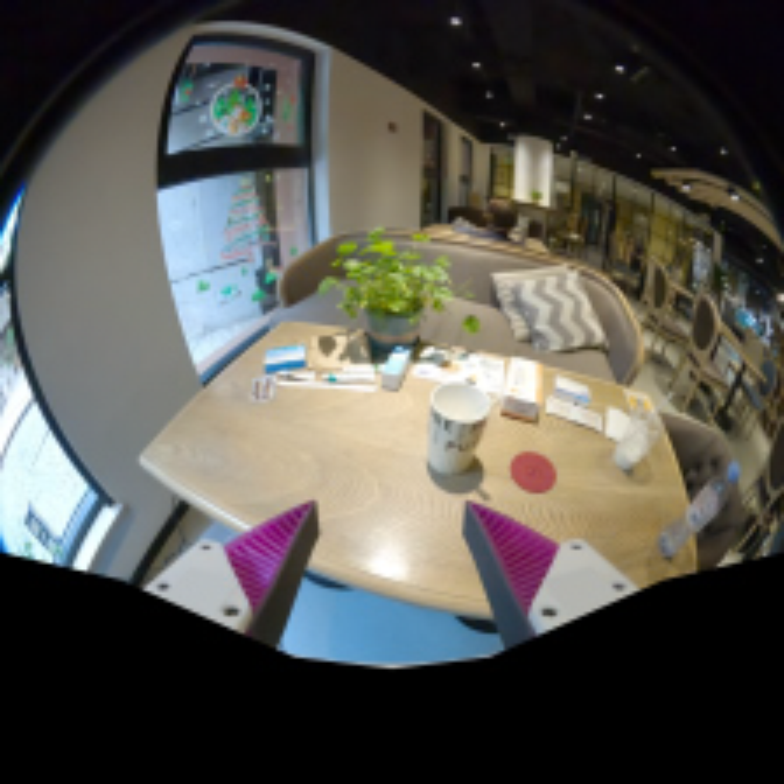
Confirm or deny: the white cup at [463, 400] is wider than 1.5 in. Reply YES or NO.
YES
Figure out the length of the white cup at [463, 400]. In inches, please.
I'd guess 5.5 in.
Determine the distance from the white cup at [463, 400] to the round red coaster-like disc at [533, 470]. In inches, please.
Looks like 7.2 in.
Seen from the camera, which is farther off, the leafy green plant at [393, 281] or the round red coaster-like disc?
The leafy green plant lies farther out.
